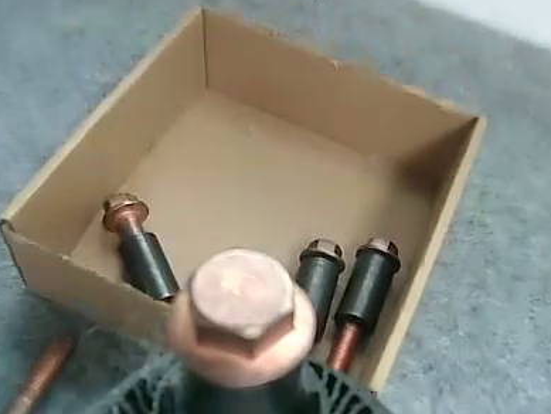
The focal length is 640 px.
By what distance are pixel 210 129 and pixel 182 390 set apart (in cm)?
24.5

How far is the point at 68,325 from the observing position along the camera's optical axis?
267mm

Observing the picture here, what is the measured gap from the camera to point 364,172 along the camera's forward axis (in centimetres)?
33.5

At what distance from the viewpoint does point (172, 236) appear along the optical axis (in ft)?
0.975

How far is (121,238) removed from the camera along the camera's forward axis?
281 mm

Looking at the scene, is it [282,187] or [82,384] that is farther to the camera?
[282,187]

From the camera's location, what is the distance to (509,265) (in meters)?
0.310

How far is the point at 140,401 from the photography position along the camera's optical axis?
10.3 centimetres

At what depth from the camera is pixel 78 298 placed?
25.5cm

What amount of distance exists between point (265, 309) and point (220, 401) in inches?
0.75

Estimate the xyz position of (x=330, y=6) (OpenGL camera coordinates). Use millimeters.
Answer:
(36, 130, -425)

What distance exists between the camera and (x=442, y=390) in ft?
0.873

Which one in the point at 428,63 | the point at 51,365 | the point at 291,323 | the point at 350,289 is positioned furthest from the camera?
the point at 428,63

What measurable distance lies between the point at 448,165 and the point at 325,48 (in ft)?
0.392

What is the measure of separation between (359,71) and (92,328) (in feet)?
0.559

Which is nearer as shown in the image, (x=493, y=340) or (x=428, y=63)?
(x=493, y=340)

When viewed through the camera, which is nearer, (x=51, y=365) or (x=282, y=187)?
(x=51, y=365)

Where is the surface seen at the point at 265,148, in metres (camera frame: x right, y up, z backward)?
(-0.005, 0.031, -0.338)

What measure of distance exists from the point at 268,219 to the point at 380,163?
0.072 meters

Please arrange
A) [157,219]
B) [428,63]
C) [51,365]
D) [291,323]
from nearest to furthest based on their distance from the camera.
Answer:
1. [291,323]
2. [51,365]
3. [157,219]
4. [428,63]

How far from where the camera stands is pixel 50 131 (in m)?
0.333

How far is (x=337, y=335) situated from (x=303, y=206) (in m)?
0.074

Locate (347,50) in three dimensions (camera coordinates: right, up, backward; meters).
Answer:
(0.045, 0.096, -0.400)
